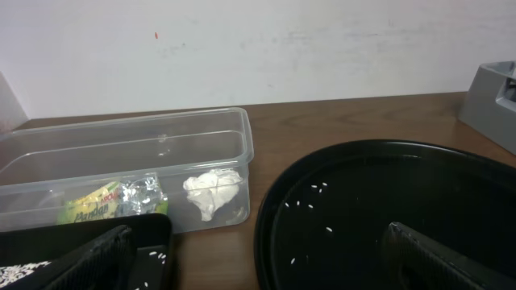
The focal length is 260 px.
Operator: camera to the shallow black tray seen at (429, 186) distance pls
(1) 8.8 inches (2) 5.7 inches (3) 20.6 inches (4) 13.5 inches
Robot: (4) 13.5 inches
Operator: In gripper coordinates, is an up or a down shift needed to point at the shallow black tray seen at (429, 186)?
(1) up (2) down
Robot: (2) down
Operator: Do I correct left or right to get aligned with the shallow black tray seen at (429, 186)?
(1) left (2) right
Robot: (2) right
